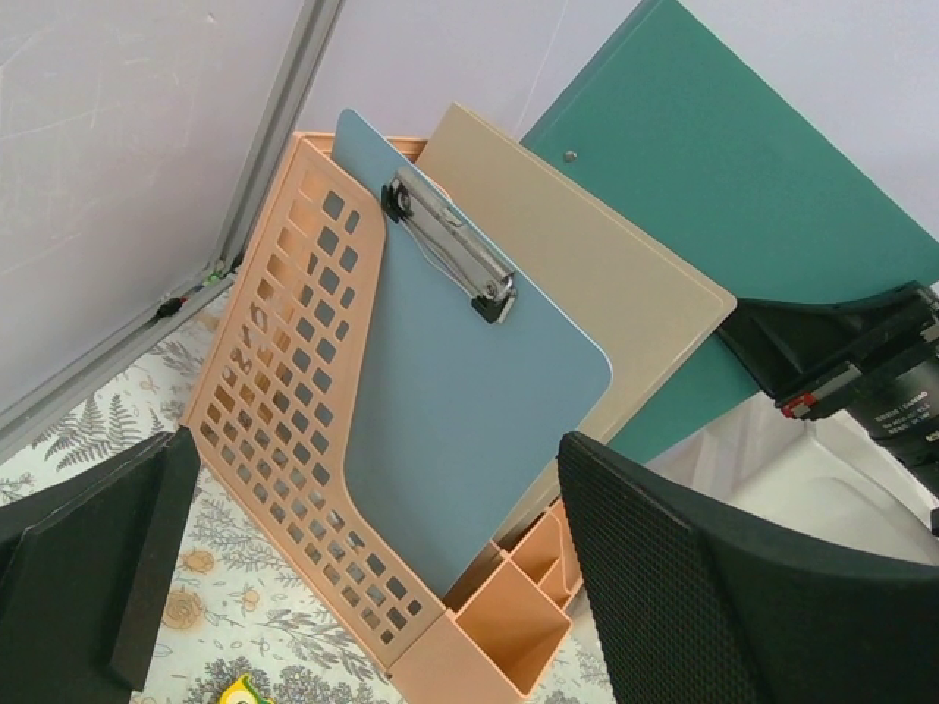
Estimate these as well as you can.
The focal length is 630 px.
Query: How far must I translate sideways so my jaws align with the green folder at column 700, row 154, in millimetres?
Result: 207 millimetres to the right.
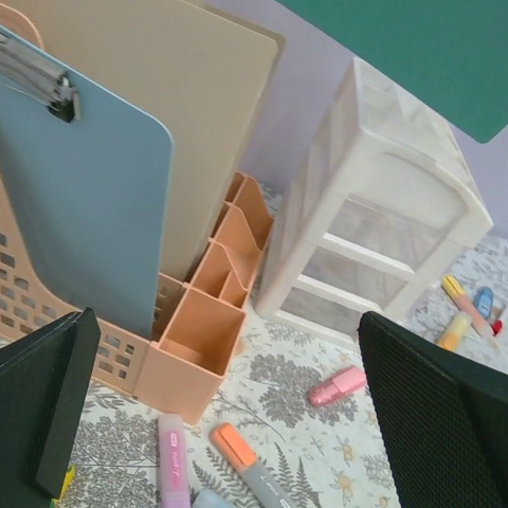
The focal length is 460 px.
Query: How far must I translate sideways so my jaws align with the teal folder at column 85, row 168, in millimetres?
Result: 87 millimetres to the left.
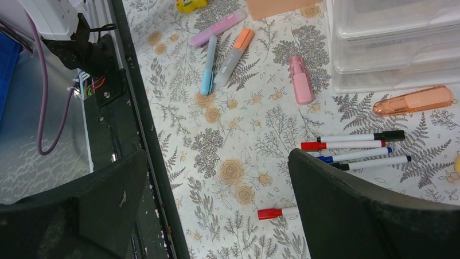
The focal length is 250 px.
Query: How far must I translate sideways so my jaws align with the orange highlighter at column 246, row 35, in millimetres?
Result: 49 millimetres to the right.
